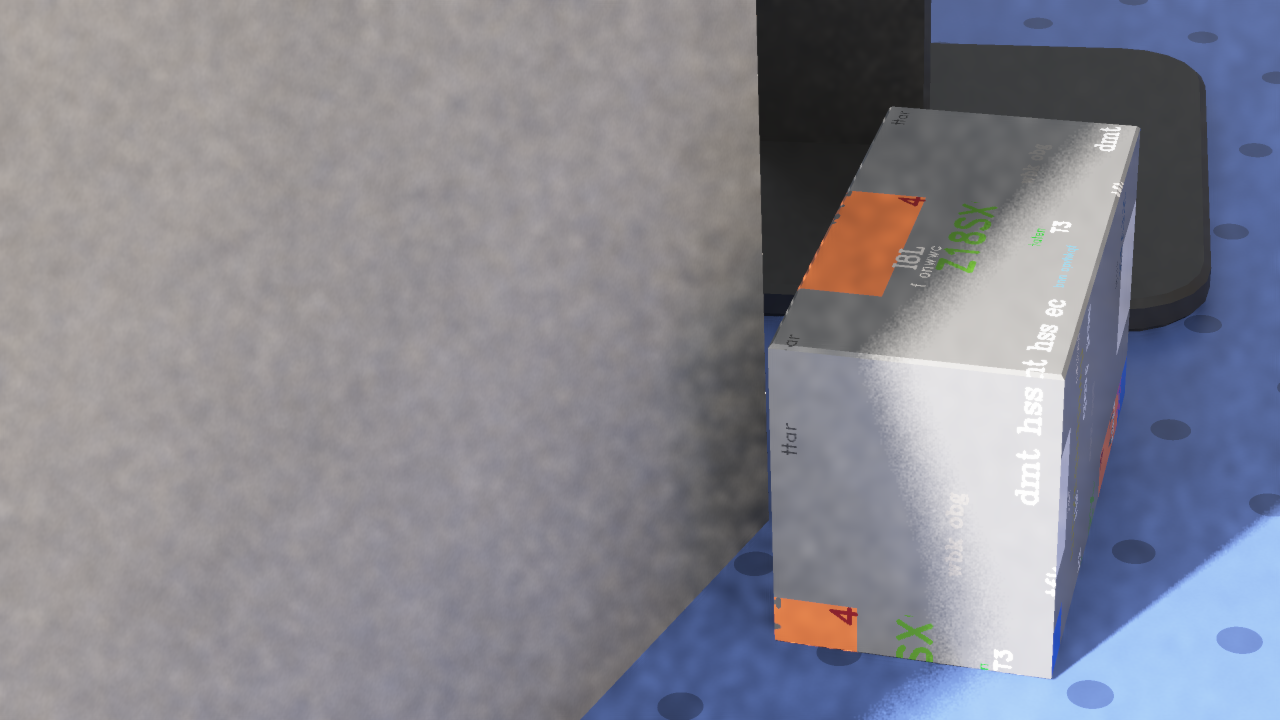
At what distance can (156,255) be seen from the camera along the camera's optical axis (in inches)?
14.66

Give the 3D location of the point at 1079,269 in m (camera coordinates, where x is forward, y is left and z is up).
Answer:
(0.531, -0.094, 0.019)

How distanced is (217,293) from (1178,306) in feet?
1.113

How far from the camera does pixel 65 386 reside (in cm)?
36.1

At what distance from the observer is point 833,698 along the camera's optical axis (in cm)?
52.9

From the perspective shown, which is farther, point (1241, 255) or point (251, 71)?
point (1241, 255)

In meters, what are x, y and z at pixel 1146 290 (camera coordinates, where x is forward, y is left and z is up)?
(0.656, -0.133, 0.018)

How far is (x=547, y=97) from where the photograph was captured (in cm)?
45.9

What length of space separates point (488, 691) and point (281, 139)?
14.2cm

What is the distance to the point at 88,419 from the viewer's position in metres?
0.367

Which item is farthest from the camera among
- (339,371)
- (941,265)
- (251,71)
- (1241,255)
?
(1241,255)

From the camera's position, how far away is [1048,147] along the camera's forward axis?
58.3 centimetres

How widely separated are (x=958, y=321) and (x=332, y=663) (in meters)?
0.154

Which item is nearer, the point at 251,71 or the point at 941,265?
the point at 251,71

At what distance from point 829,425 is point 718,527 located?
0.060 meters

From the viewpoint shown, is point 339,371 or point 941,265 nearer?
point 339,371

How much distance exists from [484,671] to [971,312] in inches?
4.93

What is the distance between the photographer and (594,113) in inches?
18.71

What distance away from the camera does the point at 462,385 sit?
456 mm

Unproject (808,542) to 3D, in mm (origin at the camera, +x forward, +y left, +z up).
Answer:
(531, -36, -39)

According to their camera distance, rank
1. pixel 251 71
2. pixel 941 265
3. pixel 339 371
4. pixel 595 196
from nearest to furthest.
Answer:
pixel 251 71
pixel 339 371
pixel 595 196
pixel 941 265

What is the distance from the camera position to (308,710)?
436 millimetres

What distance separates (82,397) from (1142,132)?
44.5 centimetres
